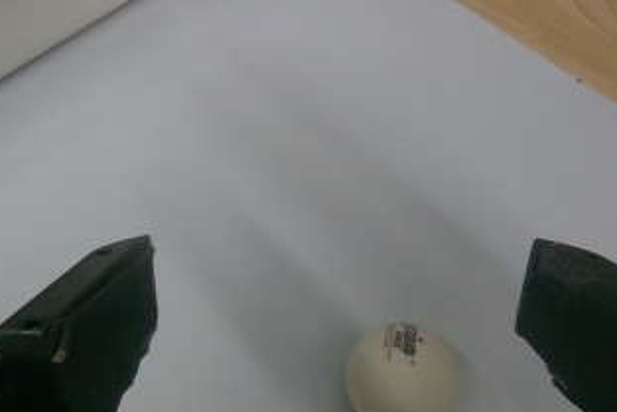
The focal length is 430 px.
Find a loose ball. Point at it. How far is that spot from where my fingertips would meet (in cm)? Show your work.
Where the fingertips would meet: pixel (327, 261), depth ≈ 11.2 cm
Loose ball: pixel (407, 381), depth ≈ 14.1 cm
Forward = object depth - fingertip depth = 14.1 - 11.2 = 2.9 cm
Right of the fingertips ≈ 2.9 cm
Down from the fingertips ≈ 4.1 cm
Distance = sqrt(forward^2 + right^2 + down^2) = sqrt(2.9^2 + 2.9^2 + 4.1^2) = 5.8 cm
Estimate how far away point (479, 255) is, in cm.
19.7
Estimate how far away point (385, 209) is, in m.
0.21
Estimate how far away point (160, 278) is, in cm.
19.7
